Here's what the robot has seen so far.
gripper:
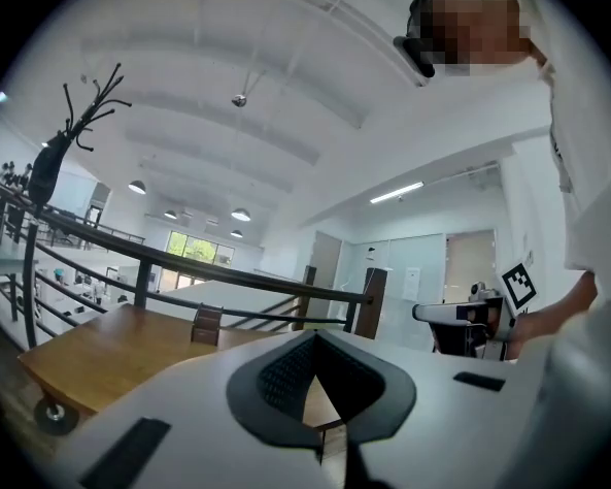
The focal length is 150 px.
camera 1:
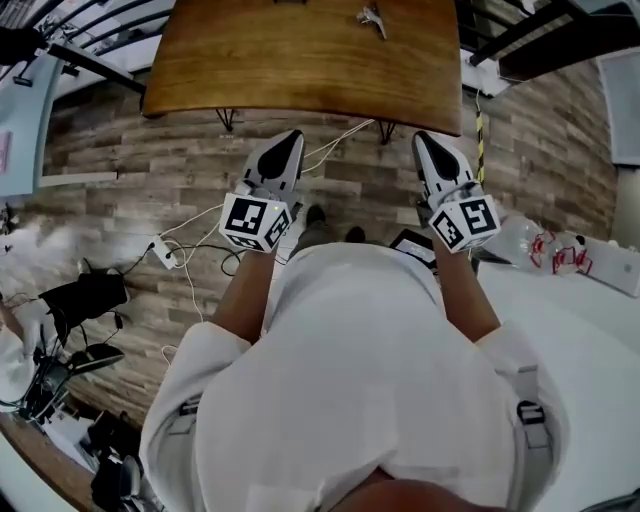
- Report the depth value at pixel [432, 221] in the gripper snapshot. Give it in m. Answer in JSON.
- {"answer_m": 2.55}
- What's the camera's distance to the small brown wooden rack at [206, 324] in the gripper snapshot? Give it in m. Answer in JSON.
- {"answer_m": 0.51}
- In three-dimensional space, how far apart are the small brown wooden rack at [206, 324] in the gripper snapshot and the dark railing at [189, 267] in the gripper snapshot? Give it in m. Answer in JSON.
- {"answer_m": 0.36}
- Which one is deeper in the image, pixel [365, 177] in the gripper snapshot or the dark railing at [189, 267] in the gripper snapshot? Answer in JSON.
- {"answer": "pixel [365, 177] in the gripper snapshot"}
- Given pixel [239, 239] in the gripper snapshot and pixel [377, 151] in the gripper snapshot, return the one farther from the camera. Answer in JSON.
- {"answer": "pixel [239, 239] in the gripper snapshot"}
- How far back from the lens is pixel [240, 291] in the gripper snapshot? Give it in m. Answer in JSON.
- {"answer_m": 2.22}
